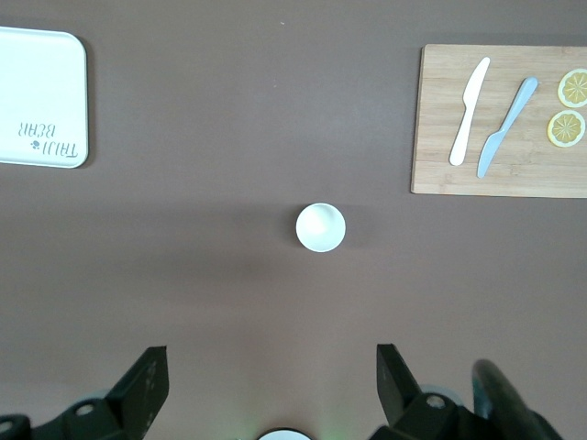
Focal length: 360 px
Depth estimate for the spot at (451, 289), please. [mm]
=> About 646 mm
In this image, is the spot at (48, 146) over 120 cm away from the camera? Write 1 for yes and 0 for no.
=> 0
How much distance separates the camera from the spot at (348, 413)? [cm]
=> About 69.7 cm
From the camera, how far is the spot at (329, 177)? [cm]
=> About 61.6 cm
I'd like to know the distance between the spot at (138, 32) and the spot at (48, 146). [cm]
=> About 24.9 cm
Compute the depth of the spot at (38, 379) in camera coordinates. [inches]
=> About 27.5 in
